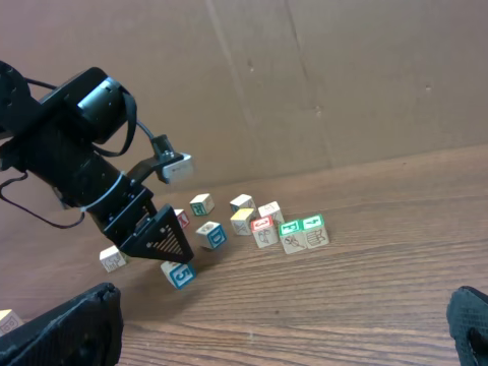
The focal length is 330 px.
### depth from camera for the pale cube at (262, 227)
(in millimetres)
465mm.

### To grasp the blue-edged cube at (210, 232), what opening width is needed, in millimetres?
41mm.

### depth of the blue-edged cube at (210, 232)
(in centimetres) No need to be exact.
50cm.

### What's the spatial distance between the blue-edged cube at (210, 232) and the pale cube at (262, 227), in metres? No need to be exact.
0.09m.

